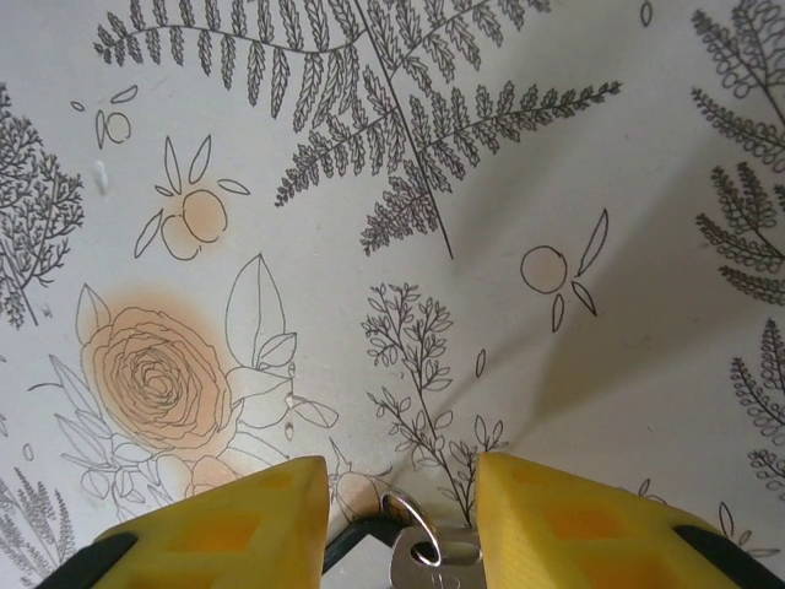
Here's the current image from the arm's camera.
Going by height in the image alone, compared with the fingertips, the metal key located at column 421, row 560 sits lower.
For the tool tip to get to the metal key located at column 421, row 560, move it 0.4 cm right, 2.6 cm down and 0.1 cm forward.
